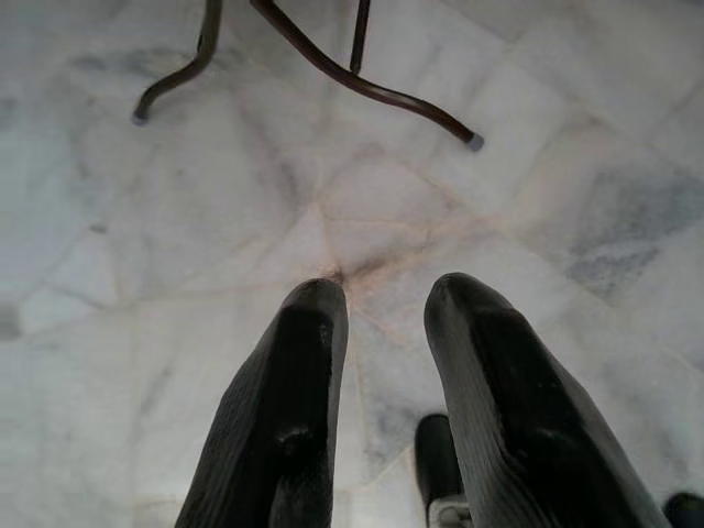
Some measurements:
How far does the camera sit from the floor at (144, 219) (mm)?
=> The camera is 853 mm from the floor at (144, 219).
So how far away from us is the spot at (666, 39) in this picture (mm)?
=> Depth: 857 mm.
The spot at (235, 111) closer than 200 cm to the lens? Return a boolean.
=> True
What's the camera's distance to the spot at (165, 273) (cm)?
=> I'd estimate 81.7 cm.
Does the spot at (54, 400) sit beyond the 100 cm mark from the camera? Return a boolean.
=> False
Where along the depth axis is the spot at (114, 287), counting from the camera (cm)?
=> Maybe 83.0 cm.
